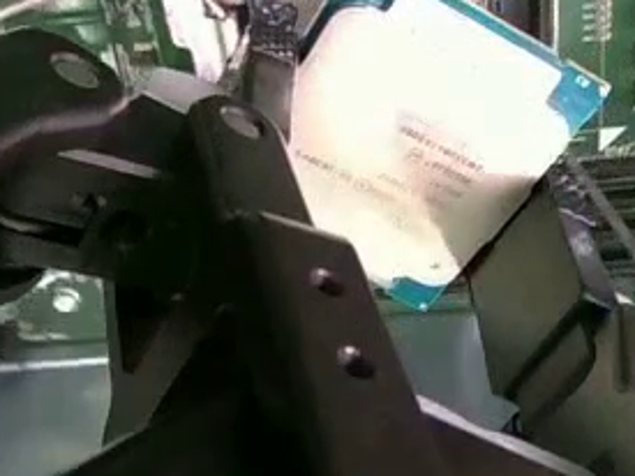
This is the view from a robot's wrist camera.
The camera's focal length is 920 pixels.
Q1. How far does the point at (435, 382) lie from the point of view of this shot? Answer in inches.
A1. around 10 in

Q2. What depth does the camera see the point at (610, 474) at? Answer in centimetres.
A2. around 9 cm

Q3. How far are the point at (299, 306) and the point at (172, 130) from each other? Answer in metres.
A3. around 0.04 m

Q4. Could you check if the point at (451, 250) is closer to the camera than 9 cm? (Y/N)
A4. N

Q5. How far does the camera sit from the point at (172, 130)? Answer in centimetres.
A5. around 11 cm

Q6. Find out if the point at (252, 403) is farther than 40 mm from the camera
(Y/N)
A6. Y

